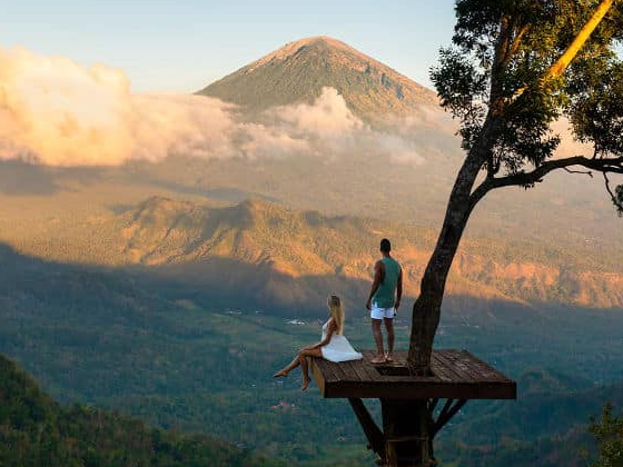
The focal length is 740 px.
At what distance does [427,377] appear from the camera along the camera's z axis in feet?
38.6

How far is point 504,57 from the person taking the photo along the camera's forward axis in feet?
43.1

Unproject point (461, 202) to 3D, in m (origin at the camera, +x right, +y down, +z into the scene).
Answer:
(2.46, -0.51, 12.19)

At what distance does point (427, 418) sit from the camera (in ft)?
41.3

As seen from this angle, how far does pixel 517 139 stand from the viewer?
1318cm

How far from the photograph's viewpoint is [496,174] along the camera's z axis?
1335 centimetres

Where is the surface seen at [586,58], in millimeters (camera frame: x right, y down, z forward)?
(4992, -3177, 13341)

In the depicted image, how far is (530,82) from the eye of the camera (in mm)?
12022

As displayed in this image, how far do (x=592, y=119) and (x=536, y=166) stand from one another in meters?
1.41

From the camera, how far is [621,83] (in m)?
12.7

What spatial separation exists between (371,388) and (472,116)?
18.2ft

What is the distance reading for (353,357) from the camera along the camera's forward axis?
13162mm

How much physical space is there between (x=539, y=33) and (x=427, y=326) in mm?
5438

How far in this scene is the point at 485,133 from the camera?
1250 cm

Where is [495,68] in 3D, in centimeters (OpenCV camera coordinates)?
(322, -289, 1287)

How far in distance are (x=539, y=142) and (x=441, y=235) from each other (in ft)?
7.96

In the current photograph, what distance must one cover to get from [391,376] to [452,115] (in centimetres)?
508

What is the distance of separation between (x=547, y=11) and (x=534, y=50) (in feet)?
2.30
